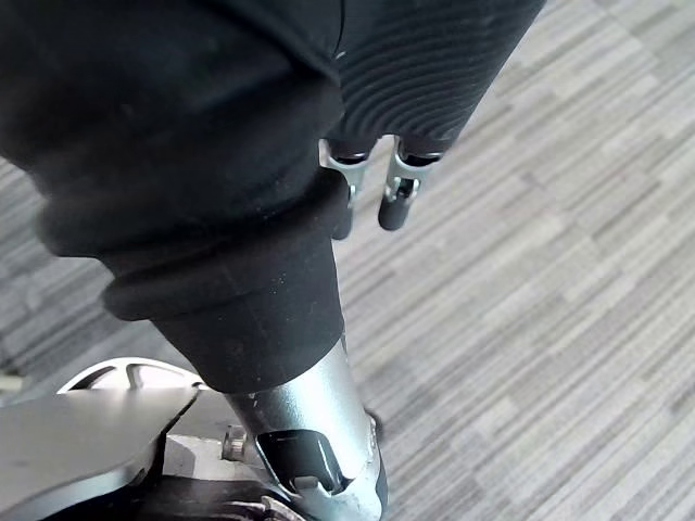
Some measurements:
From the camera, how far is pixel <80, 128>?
About 9.9 cm.
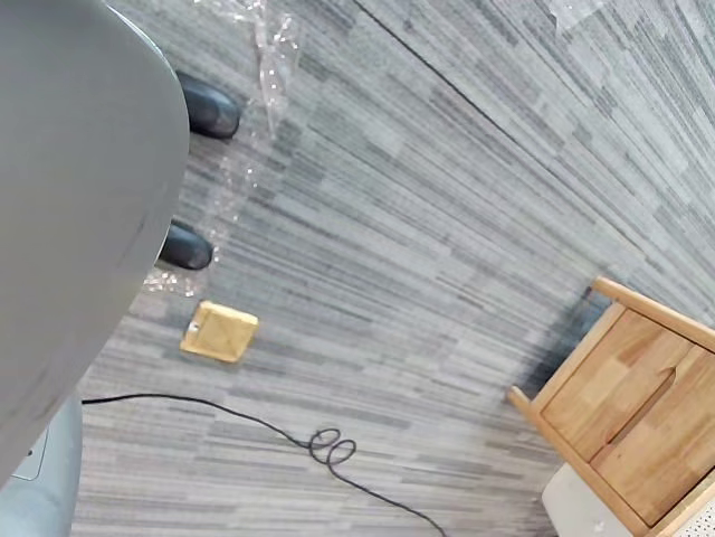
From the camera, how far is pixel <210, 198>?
About 58.0 cm.
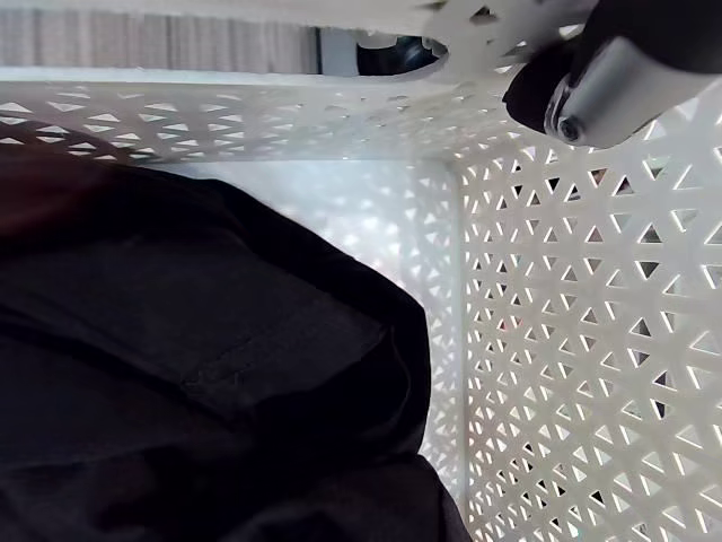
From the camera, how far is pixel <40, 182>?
About 7.6 cm.
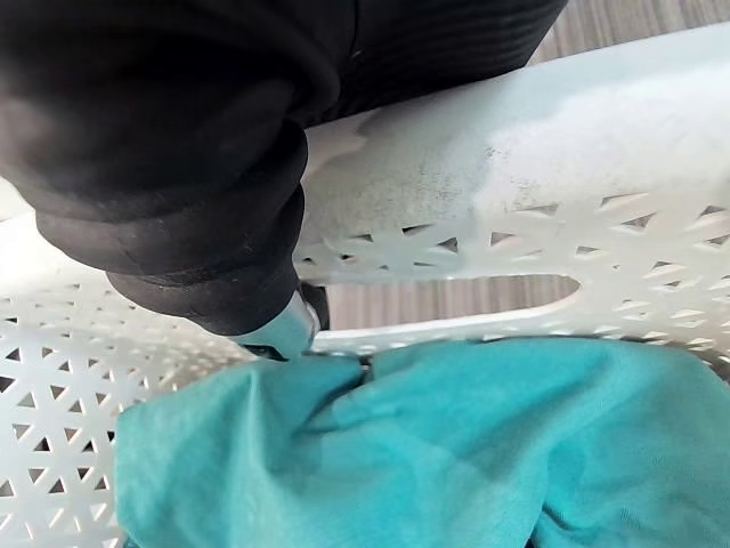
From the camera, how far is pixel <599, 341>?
About 12.5 cm.
